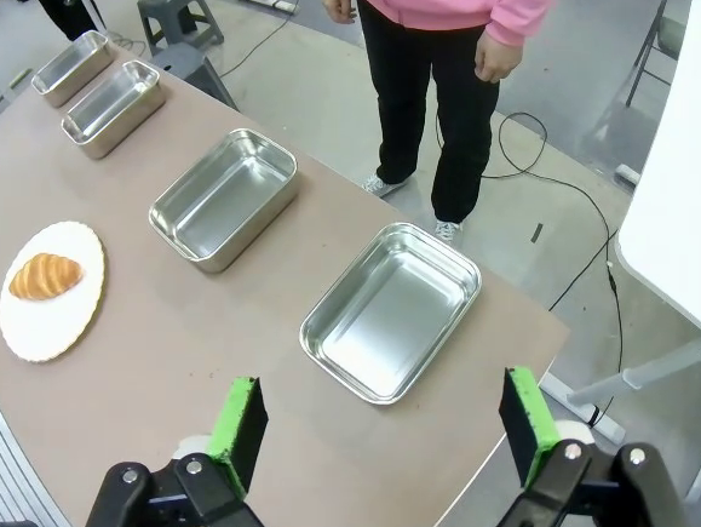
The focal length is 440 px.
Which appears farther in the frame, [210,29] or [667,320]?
[210,29]

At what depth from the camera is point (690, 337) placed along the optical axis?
127.3 cm

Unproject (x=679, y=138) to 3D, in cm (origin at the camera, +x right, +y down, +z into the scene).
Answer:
(57.4, -21.9, 58.6)

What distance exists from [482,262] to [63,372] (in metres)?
1.33

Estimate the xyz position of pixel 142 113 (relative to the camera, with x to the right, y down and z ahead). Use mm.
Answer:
(-356, -255, 657)

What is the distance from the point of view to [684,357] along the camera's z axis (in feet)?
2.08

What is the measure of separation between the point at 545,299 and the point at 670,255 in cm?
94.6

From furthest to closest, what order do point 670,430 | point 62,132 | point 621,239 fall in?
point 670,430
point 62,132
point 621,239

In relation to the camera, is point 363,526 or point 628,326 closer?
point 363,526

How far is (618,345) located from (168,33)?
2492 mm

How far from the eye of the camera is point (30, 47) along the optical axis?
248.4cm

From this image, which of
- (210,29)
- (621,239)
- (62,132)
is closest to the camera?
(621,239)

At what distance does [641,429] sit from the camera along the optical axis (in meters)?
1.15

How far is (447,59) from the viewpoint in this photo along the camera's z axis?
0.88 metres

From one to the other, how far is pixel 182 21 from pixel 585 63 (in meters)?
2.24

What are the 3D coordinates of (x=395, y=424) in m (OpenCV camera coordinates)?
(0.047, 0.172, 0.444)

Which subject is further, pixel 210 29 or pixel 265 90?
pixel 210 29

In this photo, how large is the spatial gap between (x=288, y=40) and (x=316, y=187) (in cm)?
192.4

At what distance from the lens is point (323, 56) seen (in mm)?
2044

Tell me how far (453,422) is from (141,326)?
1.307 feet

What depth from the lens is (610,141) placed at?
1.69m

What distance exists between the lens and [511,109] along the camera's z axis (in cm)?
179.4

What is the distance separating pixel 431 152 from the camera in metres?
1.72
